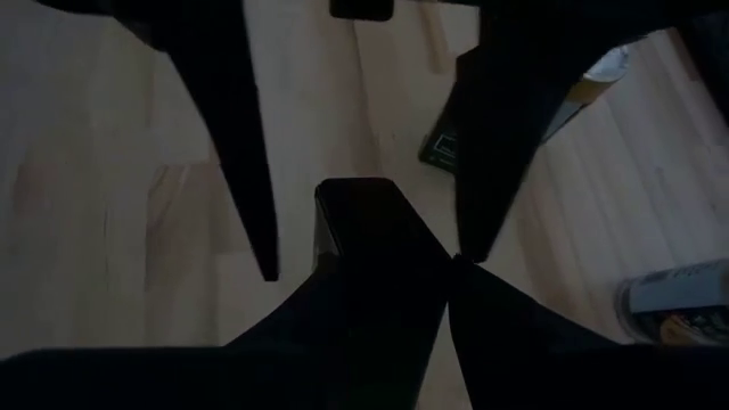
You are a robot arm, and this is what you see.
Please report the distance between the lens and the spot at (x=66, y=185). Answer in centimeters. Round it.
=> It's about 28 cm away.
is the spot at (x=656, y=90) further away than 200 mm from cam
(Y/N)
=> Y.
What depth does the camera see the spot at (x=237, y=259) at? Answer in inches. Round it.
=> 11 in, roughly.
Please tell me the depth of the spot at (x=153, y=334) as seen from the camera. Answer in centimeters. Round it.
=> The spot at (x=153, y=334) sits about 25 cm away.
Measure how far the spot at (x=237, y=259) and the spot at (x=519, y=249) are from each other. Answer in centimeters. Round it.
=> Estimated: 23 cm.
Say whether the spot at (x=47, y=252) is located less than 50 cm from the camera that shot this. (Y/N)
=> Y.
